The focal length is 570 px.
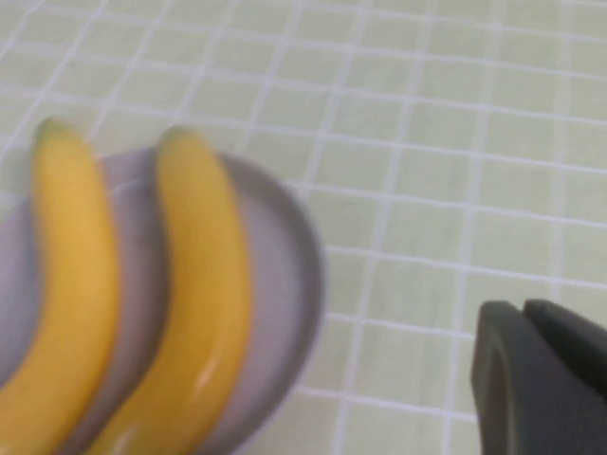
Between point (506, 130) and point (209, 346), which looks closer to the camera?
point (209, 346)

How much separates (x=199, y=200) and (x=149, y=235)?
0.187 feet

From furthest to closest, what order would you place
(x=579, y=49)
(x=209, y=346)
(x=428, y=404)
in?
(x=579, y=49) > (x=428, y=404) > (x=209, y=346)

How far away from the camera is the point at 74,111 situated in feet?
1.317

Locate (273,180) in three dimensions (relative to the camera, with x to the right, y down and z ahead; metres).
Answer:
(-0.016, -0.035, 0.341)

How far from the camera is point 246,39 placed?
1.457ft

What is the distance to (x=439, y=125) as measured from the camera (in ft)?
1.275

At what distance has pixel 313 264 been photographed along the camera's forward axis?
0.316 metres

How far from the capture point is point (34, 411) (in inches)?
9.43

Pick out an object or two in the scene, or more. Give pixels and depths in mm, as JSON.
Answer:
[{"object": "grey-blue plate", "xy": [285, 275], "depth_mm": 320}, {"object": "bananas", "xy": [66, 303], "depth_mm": 264}]

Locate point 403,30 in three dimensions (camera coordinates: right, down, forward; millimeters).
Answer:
(78, -161, 444)

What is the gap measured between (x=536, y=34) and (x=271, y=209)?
257mm

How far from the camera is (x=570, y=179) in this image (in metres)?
0.360

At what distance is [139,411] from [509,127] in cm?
29.1

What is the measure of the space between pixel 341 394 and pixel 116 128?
237 millimetres

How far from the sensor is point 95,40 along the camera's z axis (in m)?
0.445

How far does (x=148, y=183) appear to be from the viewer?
1.162 feet

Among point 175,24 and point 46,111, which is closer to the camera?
point 46,111
